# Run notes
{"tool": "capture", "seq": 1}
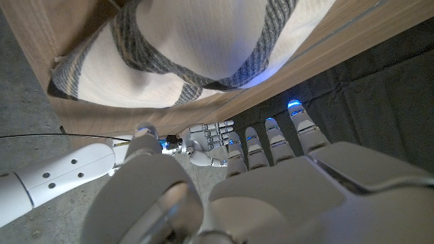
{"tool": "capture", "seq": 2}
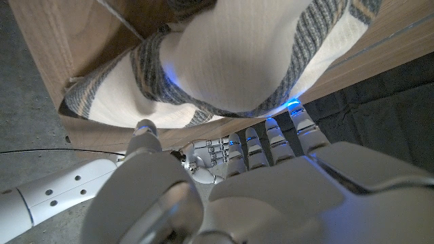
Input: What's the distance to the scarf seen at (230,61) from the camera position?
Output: 10.1 cm, roughly.
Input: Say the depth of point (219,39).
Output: Point (219,39) sits about 9.6 cm away.
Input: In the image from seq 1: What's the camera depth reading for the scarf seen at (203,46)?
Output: Roughly 11.7 cm from the viewpoint.
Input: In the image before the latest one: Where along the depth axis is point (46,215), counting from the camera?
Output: 58.1 cm or so.
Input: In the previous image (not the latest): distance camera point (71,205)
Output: 62.8 cm.
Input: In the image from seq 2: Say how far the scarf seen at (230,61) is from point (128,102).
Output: Estimated: 11.7 cm.
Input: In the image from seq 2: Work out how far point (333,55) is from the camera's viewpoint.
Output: Point (333,55) sits about 15.8 cm away.
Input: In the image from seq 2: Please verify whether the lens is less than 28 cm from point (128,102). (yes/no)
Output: yes
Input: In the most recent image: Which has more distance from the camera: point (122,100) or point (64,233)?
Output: The more distant is point (64,233).
